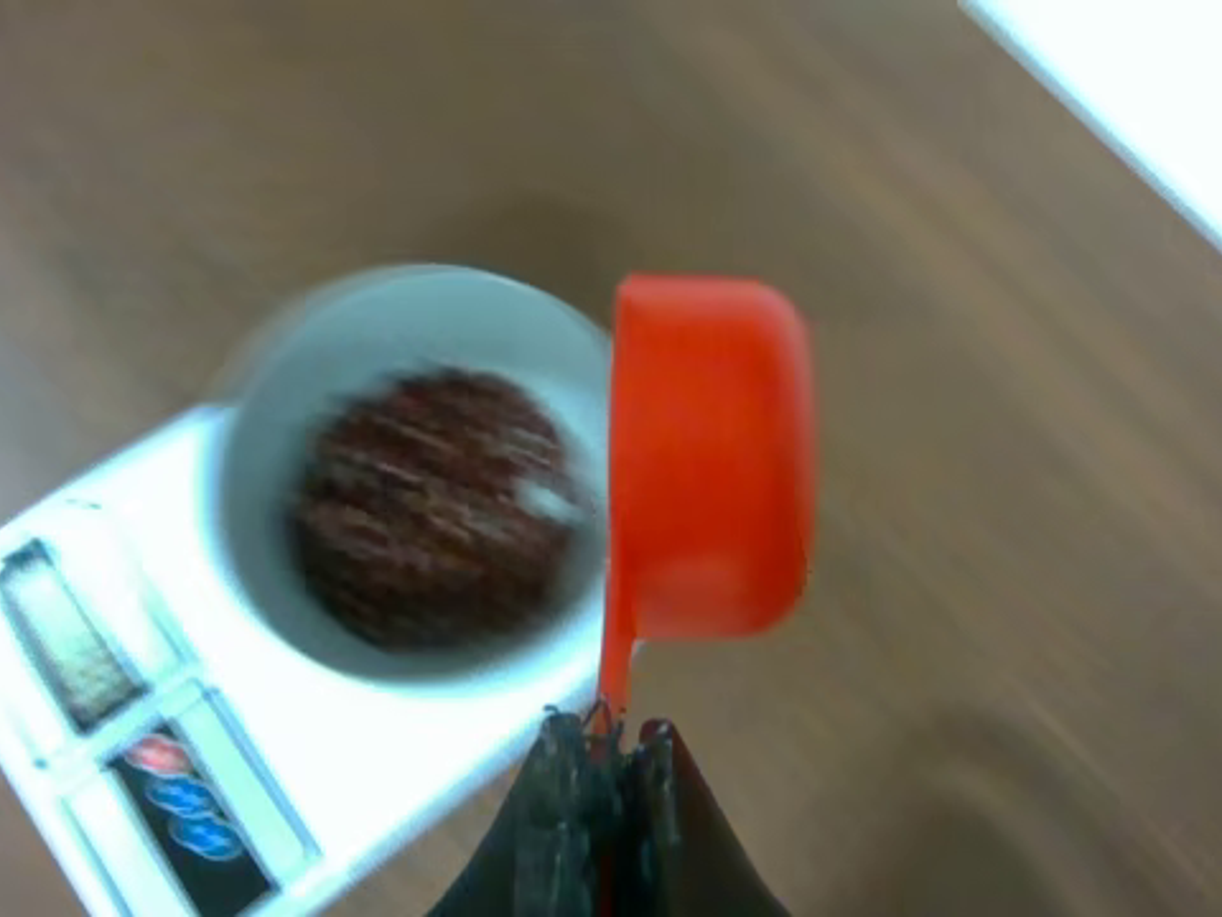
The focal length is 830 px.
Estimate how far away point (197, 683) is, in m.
0.258
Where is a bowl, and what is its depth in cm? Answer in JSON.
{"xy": [395, 322], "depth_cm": 25.3}
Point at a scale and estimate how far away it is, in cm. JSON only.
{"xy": [227, 773], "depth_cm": 25.3}
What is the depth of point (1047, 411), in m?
0.356
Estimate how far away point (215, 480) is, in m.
0.216
